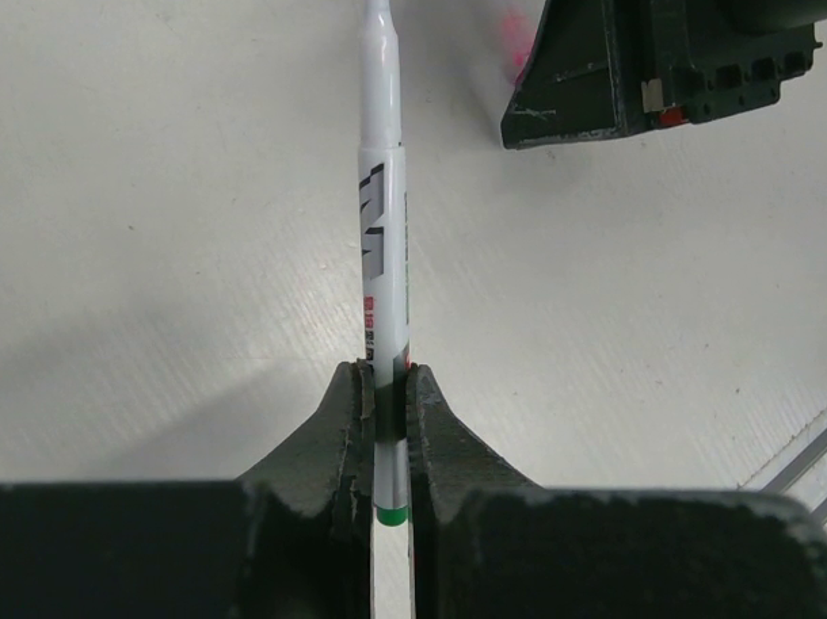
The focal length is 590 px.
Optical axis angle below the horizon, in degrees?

Roughly 69°

